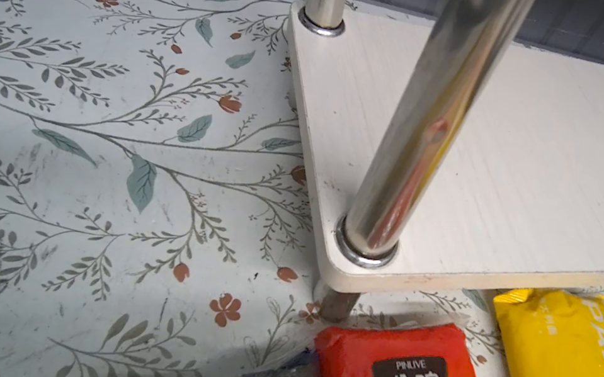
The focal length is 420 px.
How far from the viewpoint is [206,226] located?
25.8 cm

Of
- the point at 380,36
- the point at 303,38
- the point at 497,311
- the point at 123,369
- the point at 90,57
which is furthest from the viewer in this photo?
the point at 90,57

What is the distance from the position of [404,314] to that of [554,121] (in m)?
0.171

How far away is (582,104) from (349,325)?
0.807 ft

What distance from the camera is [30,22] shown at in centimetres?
33.1

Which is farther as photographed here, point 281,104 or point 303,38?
point 281,104

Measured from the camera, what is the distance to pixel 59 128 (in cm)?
28.1

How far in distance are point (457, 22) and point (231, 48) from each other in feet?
0.900

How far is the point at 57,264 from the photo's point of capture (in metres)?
0.228

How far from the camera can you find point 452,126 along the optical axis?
0.426 ft

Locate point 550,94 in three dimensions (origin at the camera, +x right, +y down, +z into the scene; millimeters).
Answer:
(190, -66, 309)

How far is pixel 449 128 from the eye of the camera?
13.0 centimetres

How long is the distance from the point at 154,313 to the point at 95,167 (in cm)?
9.6

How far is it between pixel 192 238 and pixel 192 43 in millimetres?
167

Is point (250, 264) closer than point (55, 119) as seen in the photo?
Yes

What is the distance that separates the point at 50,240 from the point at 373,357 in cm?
17.4

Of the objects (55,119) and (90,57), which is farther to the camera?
(90,57)

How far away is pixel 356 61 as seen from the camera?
10.86 inches

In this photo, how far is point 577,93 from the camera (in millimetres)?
320

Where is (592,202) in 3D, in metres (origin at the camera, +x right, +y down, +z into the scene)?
(0.182, 0.008, 0.244)

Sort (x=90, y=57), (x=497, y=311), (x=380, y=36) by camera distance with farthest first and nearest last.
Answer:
1. (x=90, y=57)
2. (x=380, y=36)
3. (x=497, y=311)

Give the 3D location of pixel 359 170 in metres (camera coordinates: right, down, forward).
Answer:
(0.031, -0.008, 0.219)

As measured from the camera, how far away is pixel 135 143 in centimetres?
28.5
